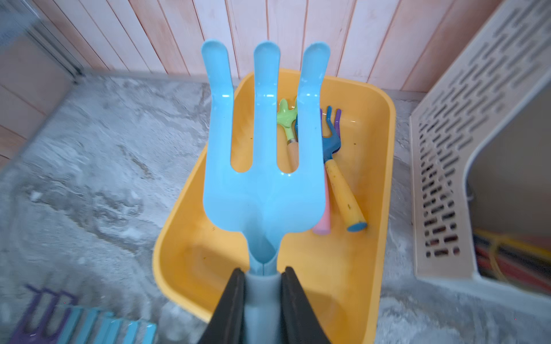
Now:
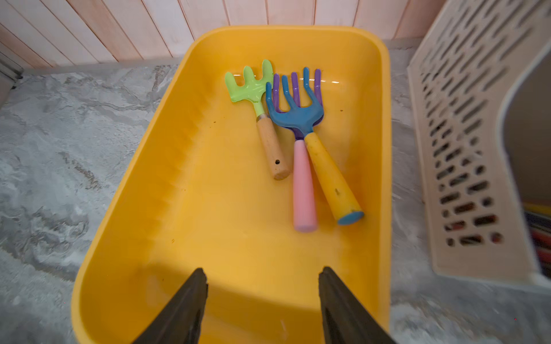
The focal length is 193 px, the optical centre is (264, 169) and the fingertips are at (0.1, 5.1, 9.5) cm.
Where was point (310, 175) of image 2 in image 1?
[327, 192]
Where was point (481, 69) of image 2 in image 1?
[458, 134]
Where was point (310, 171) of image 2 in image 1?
[327, 188]
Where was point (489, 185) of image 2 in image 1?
[455, 215]
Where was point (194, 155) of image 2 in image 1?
[234, 163]
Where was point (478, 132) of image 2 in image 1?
[452, 177]
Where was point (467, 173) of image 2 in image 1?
[443, 205]
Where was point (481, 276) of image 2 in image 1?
[445, 278]
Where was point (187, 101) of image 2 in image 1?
[237, 121]
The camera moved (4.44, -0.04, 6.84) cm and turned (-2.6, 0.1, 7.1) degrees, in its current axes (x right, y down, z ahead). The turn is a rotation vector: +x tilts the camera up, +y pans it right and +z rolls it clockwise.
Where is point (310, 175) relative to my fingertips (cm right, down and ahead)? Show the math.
Match in image 1: (327, 192)
Lens distortion: small
Without the rotation = (327, 192) rotated by (2.6, -0.1, -7.1) degrees = (328, 175)
Shift in x = 328 - 310 = 18 px
Pixels from centre = 328 - 264 = 64 px
Depth = (focal length * move right - pixels from centre * move ahead) / shift = (193 * 4.44 - 64 * 6.84) / 18 = (856.92 - 437.76) / 18 = 419.16 / 18 = 23.3 cm
Right of the camera = (x - centre x) * depth / focal length = (310 - 264) * 23.3 / 193 = 5.6 cm
Down from the camera = (y - centre y) * depth / focal length = (175 - 169) * 23.3 / 193 = 0.7 cm
From the fingertips = (right, down, depth) - fingertips = (5.6, 0.7, 23.3) - (0.1, 5.1, 9.5) = (5.5, -4.4, 13.8) cm
Between the fingers? no
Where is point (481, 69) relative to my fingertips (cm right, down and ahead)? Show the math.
Match in image 1: (458, 134)
Lens distortion: small, but non-square pixels can throw off triangulation
Estimated depth ≈ 16.6 cm
Right of the camera ≈ 18.8 cm
Down from the camera ≈ -8.0 cm
From the fingertips = (right, down, depth) - fingertips = (18.8, -8.0, 16.6) - (0.1, 5.1, 9.5) = (18.7, -13.1, 7.1) cm
Between the fingers? no
